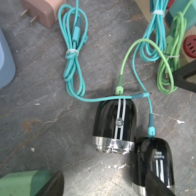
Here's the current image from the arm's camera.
Going by the picture from the wrist, should the gripper shift up or shift down to point at the light-green adapter located at column 19, row 191?
down
Going by the picture from the wrist, should the gripper shift up or shift down to point at the light-green connector located at column 119, row 84?
up
How far must the arm move sideways so the gripper is aligned with the light-green adapter located at column 19, row 191, in cm? Roughly is fine.
8 left
Tool tip moves 4 cm along its heading. Still short of the light-green connector located at column 119, row 84 afterwards?
yes
Camera-to-teal-cabled shaver located at column 153, row 165 range, in cm? Roughly is fine. Leave out the unit.
15
Camera-to-green-cabled shaver located at column 114, row 125 range, in cm? Roughly is fine. Leave out the unit.
14
The teal connector located at column 150, row 127 closer than 20 cm to the fingertips?
yes
